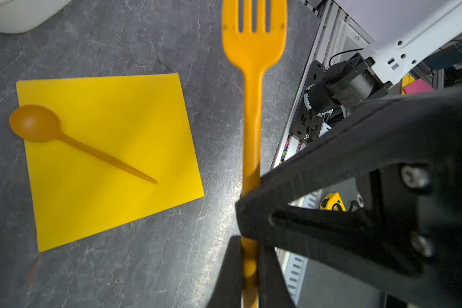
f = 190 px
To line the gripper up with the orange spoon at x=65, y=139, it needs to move twenty-four centimetres to the left.
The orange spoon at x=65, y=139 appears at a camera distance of twenty-four centimetres.
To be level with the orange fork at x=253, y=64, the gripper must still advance three centimetres.
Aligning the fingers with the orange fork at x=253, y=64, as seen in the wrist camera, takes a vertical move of eight centimetres up.
